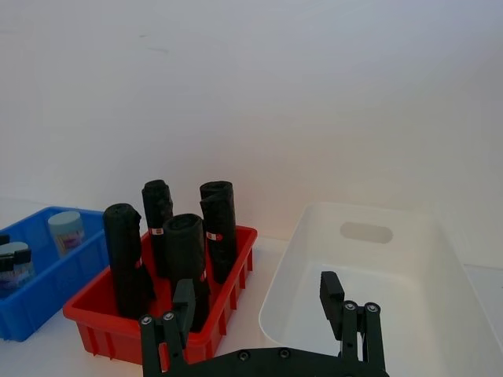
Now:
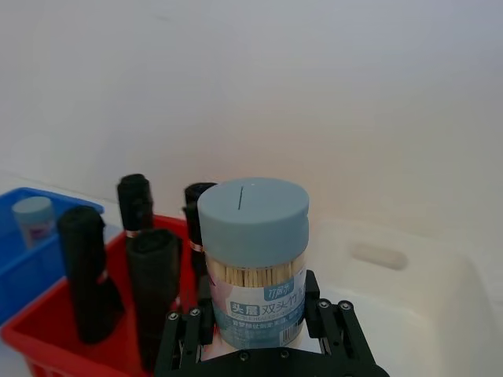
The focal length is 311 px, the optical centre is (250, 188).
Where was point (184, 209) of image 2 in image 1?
[201, 203]
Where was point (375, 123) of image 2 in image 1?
[350, 123]
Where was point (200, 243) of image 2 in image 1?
[215, 232]
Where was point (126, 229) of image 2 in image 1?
[151, 228]
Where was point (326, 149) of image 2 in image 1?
[313, 148]
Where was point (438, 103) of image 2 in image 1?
[398, 101]
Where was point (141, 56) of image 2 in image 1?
[149, 85]
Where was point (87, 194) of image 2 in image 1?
hidden
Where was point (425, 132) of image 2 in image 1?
[391, 126]
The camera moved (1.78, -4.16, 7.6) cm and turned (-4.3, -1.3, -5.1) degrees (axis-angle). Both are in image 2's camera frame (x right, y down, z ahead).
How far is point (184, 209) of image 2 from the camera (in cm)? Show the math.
In image 1: (201, 203)
Lens distortion: small
Corrected for the turn = (201, 203) rotated by (4.3, 1.3, 5.1) degrees = (208, 176)
Disparity in y = 176 − 209 = -33 px
Pixels from centre = 176 − 188 = -12 px
Depth = (focal length × move down − pixels from centre × move ahead) ÷ disparity = (311 × (-4.16) − (-12) × 7.6) ÷ (-33) = (-1293.76 − (-91.2)) ÷ (-33) = -1202.56 ÷ (-33) = 36.4 cm
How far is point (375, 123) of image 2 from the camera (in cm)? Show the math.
In image 1: (350, 123)
Lens distortion: small
Corrected for the turn = (350, 123) rotated by (4.3, 1.3, 5.1) degrees = (366, 107)
Disparity in y = 107 − 123 = -16 px
Pixels from centre = 107 − 188 = -81 px
Depth = (focal length × move down − pixels from centre × move ahead) ÷ disparity = (311 × (-4.16) − (-81) × 7.6) ÷ (-16) = (-1293.76 − (-615.6)) ÷ (-16) = -678.16 ÷ (-16) = 42.4 cm
